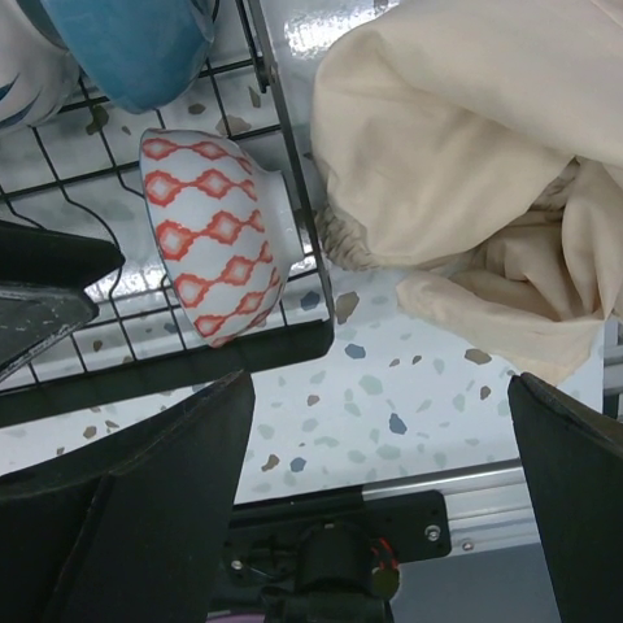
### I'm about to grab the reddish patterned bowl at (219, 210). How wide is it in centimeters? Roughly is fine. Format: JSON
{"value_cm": 7}

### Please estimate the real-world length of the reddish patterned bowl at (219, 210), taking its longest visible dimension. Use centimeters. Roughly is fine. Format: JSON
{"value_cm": 10}

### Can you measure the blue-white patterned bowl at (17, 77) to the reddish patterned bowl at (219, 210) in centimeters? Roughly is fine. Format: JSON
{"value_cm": 10}

